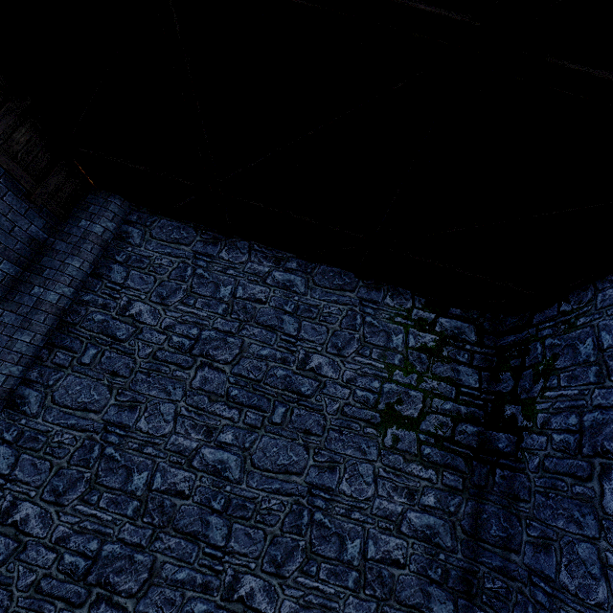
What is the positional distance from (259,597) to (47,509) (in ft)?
11.2

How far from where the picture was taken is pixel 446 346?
19.8 ft

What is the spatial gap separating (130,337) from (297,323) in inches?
121

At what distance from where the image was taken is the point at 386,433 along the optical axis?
5.38 meters

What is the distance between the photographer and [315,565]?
464 centimetres

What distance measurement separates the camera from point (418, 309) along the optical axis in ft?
20.5

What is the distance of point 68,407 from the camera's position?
16.8 ft

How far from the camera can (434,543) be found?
16.0 feet

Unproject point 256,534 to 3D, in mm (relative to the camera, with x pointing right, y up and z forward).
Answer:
(-774, -3517, 4719)

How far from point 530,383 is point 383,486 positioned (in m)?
2.93

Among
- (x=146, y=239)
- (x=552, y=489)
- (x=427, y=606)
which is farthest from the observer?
(x=146, y=239)

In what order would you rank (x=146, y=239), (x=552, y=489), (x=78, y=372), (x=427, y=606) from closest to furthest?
(x=552, y=489) < (x=427, y=606) < (x=78, y=372) < (x=146, y=239)

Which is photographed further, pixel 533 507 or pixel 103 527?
pixel 103 527

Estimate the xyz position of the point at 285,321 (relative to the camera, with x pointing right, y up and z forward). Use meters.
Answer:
(-0.40, -0.29, 5.95)

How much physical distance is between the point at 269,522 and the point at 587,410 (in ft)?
15.5

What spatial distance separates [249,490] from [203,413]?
4.76ft

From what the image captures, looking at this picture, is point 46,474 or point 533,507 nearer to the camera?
point 533,507

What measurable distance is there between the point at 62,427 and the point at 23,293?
8.02ft

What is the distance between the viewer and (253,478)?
16.3ft

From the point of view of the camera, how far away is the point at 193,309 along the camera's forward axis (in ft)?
19.3

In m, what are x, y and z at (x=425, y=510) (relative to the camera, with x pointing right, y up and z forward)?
(1.95, -3.35, 5.02)

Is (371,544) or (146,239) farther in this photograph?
(146,239)

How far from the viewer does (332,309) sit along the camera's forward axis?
20.0 feet
